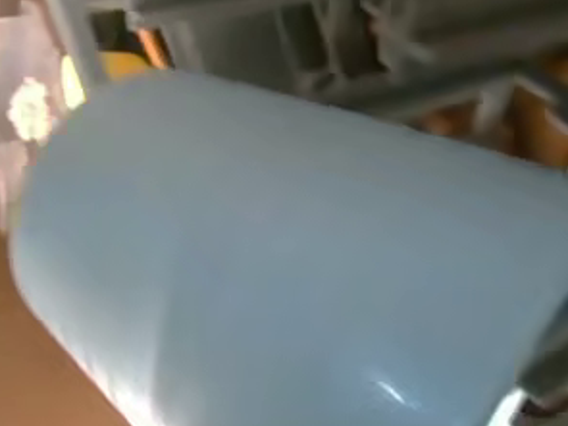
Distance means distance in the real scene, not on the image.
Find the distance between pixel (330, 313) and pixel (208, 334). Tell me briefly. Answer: Going straight from pixel (330, 313) to pixel (208, 334) covers 0.7 inches.
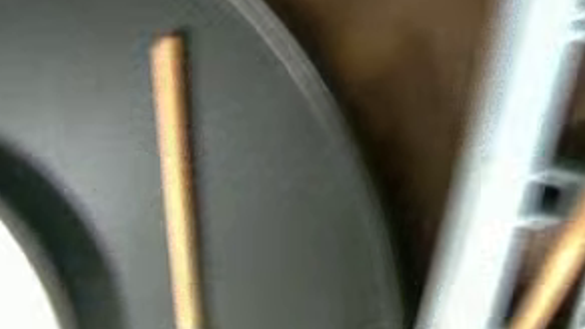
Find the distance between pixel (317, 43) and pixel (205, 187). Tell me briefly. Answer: Going straight from pixel (317, 43) to pixel (205, 187) covers 3.1 inches.
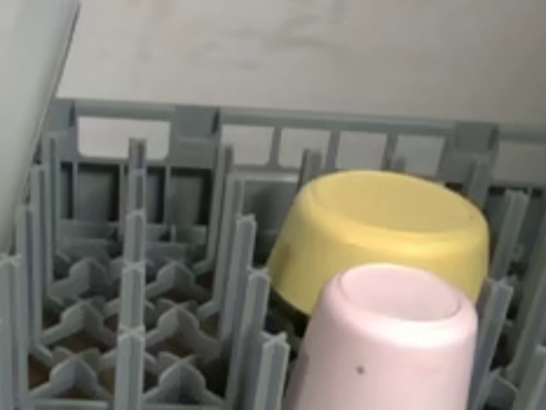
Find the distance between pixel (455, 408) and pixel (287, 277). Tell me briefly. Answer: Going straight from pixel (455, 408) to pixel (287, 277) covers 5.3 inches.
